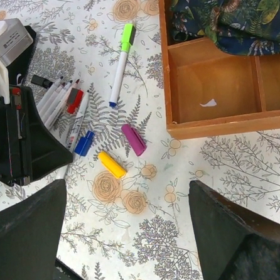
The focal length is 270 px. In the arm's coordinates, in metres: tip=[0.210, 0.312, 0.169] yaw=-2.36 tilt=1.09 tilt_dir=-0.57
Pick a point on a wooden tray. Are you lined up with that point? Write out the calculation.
Wooden tray: at (262, 117)
Where the gripper would land if lowered straight down: (186, 192)
Error right in the image ≈ 0.078 m
Error up in the image ≈ 0.063 m
Image right, in the arm's axes = (cos(yaw), sin(yaw)) = (cos(-2.36), sin(-2.36)) = (-0.710, -0.704)
Image up, in the arm's axes = (-sin(yaw), cos(yaw)) = (0.704, -0.710)
Move = error right · image right + error up · image up = 0.078 · (-0.710, -0.704) + 0.063 · (0.704, -0.710) = (-0.011, -0.100) m
Goal = tip + move = (0.210, 0.312) + (-0.011, -0.100) = (0.199, 0.212) m
Distance to move = √((-0.011)² + (-0.100)²) = 0.101 m
Lined up (within 0.02 m)? 0.101 ≥ 0.02, so no
